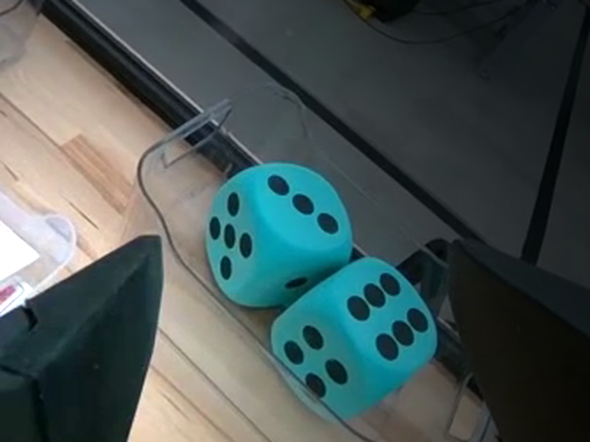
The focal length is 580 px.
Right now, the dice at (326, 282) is 27.2 cm from the gripper tips.
